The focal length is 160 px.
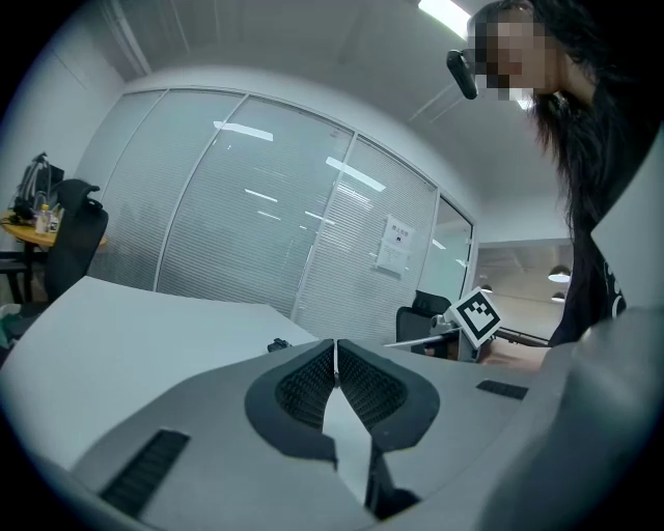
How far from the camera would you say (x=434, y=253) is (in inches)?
59.87

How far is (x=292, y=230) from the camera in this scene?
3.490 feet

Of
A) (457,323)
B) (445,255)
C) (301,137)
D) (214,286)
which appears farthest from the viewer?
(445,255)

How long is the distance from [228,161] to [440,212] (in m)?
2.10

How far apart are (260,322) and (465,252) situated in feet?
8.03

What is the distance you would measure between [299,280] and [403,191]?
4.074ft

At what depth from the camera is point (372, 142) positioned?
3.976 feet

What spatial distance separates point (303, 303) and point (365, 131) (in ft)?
5.42

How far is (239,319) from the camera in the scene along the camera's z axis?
0.60 metres

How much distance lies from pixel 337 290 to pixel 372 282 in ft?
1.02

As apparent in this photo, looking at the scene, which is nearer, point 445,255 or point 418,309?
point 418,309

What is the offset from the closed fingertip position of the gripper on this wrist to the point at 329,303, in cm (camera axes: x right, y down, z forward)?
(-3.4, 23.9, 105.3)

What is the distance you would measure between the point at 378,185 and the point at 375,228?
40.1 centimetres

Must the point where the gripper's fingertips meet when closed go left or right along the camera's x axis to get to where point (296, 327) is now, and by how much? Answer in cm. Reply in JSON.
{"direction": "left", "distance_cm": 19.9}

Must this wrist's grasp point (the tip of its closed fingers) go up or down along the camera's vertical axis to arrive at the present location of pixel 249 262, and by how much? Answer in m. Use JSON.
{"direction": "up", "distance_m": 0.067}

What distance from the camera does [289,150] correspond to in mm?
1020

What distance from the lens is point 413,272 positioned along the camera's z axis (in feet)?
4.59

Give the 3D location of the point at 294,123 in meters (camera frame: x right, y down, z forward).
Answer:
(-0.318, -1.163, 1.010)

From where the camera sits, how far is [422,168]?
1426 millimetres

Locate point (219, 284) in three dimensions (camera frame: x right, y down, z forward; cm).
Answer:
(-77.0, 13.5, 92.4)

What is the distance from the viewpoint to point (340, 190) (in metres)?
1.16

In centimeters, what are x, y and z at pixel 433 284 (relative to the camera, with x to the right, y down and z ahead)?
(110.0, 21.8, 154.1)

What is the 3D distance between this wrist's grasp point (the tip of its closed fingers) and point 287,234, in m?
1.03

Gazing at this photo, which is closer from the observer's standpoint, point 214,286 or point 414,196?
point 214,286

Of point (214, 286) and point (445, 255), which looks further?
point (445, 255)

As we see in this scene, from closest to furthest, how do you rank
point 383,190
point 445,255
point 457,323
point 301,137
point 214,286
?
1. point 457,323
2. point 214,286
3. point 301,137
4. point 383,190
5. point 445,255

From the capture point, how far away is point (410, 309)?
101.9 centimetres
